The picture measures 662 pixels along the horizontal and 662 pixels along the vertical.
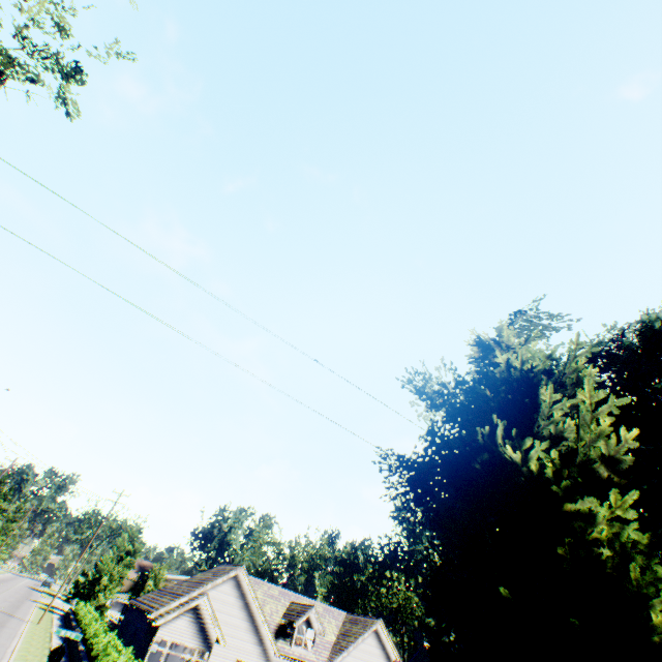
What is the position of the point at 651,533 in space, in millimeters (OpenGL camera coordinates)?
(4027, -2544, -4164)

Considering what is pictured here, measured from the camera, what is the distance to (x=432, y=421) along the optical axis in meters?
11.6

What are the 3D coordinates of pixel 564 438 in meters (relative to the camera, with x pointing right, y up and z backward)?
(4.01, -1.84, -5.69)

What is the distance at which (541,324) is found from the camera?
1070 cm

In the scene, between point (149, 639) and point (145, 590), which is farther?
point (145, 590)

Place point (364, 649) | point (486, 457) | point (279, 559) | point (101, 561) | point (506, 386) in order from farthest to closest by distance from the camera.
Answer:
point (279, 559), point (101, 561), point (364, 649), point (506, 386), point (486, 457)

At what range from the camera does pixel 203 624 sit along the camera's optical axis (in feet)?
77.6

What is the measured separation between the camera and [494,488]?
534cm

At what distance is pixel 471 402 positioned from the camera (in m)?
7.10

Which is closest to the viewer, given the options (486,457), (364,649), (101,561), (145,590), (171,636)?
(486,457)

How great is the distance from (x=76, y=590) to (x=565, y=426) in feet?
289

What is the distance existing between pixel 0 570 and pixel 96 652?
97572 millimetres

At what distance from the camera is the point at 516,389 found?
6.20m

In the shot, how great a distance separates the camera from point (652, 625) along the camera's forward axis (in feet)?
11.6

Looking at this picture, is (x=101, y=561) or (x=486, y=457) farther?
(x=101, y=561)

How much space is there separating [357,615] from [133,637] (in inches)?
811

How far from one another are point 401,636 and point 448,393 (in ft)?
236

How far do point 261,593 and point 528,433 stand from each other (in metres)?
34.7

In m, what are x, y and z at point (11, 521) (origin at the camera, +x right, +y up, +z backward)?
(-65.68, -39.28, -68.12)

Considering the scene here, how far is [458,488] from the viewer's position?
5.47 m

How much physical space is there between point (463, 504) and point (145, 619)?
30016 mm

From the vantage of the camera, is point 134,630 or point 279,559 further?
point 279,559

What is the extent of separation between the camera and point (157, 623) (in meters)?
22.0
